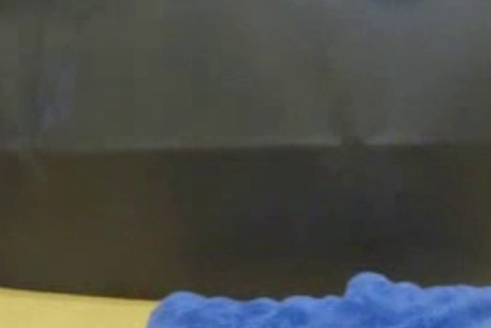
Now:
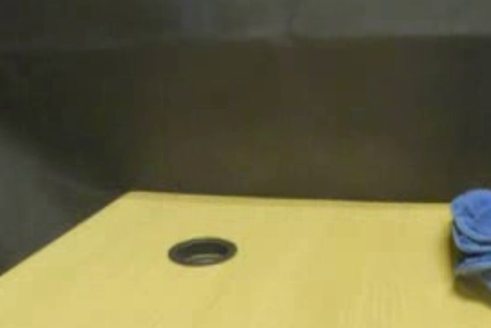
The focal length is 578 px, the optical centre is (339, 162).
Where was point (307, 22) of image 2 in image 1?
[50, 133]
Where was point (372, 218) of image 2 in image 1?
[113, 312]
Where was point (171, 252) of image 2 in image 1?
out of view
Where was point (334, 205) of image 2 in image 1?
[82, 298]
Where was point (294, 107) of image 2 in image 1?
[43, 209]
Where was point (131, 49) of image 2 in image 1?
out of view
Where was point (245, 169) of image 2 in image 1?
[9, 263]
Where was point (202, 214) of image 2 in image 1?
out of view
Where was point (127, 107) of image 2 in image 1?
out of view
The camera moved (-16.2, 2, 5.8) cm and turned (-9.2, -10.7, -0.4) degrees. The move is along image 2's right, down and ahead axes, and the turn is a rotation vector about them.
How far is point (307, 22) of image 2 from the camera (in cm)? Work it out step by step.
In image 1: (50, 133)
Lens distortion: too large to triangulate
Depth by eye: about 51.6 cm
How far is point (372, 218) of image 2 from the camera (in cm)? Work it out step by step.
In image 1: (113, 312)
Lens distortion: too large to triangulate
Depth by eye: about 53.9 cm
